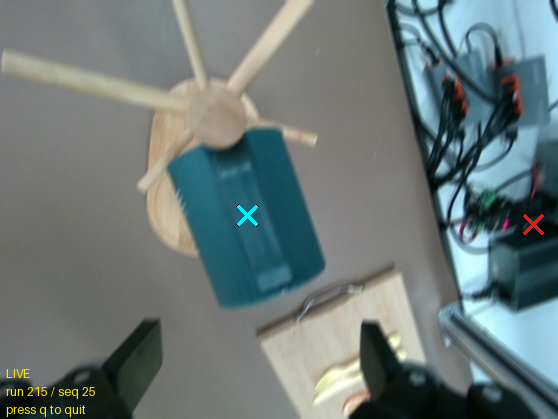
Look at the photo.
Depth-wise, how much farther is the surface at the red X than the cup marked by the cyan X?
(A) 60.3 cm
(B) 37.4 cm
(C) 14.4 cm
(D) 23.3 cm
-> (B)
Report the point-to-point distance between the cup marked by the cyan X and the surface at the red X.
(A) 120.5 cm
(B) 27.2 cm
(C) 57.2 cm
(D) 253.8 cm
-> (C)
